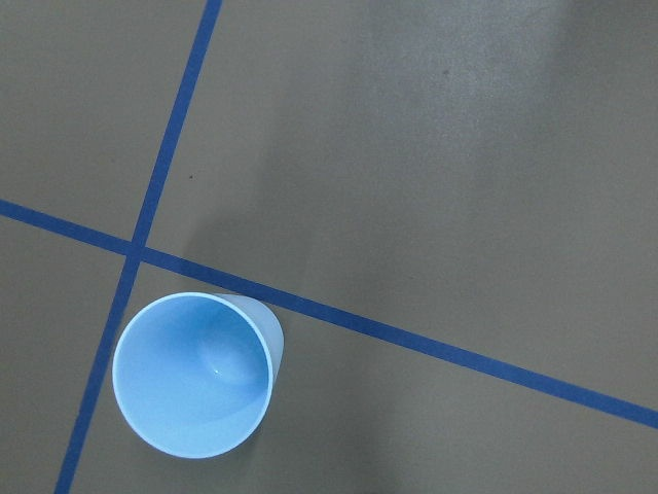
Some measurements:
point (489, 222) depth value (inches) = 11.3
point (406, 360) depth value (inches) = 11.5
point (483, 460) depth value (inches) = 11.3
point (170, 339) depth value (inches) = 10.6
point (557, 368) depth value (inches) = 11.1
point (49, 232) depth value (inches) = 12.3
